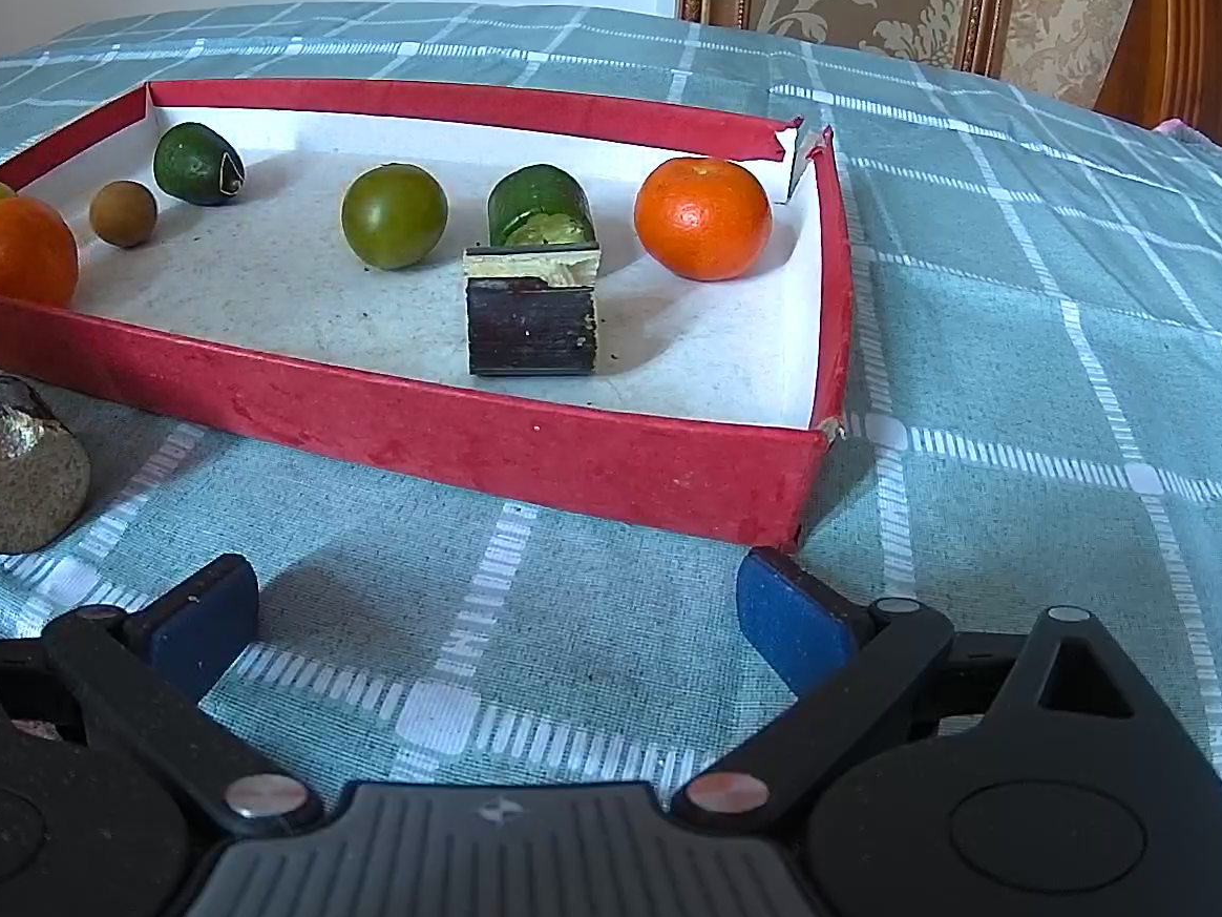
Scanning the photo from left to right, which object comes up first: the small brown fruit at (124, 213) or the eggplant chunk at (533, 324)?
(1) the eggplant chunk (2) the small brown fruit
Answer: 2
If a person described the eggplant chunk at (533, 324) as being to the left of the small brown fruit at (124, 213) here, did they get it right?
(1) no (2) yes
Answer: 1
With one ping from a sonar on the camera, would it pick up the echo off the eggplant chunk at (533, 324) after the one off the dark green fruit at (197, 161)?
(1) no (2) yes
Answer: 1
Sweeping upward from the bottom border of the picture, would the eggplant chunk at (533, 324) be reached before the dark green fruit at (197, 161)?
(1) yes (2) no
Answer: 1
